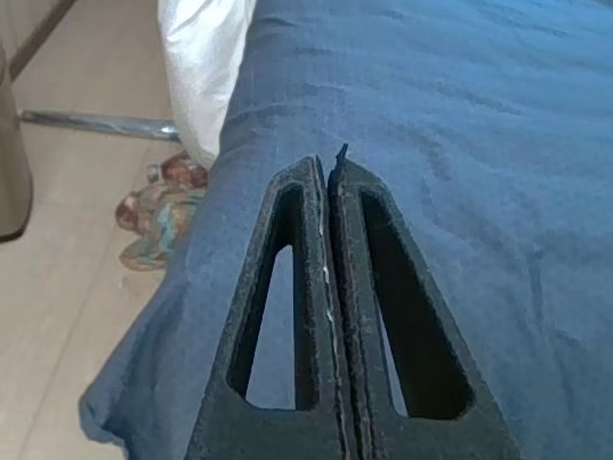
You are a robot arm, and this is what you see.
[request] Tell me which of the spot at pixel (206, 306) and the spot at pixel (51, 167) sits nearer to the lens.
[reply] The spot at pixel (206, 306).
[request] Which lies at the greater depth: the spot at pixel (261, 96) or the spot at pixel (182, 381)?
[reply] The spot at pixel (261, 96).
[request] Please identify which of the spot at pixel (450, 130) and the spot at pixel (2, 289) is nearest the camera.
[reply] The spot at pixel (450, 130).
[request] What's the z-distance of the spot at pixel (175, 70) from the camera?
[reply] 100.8 cm.
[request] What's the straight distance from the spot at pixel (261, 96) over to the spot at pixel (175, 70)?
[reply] 53.0 cm.
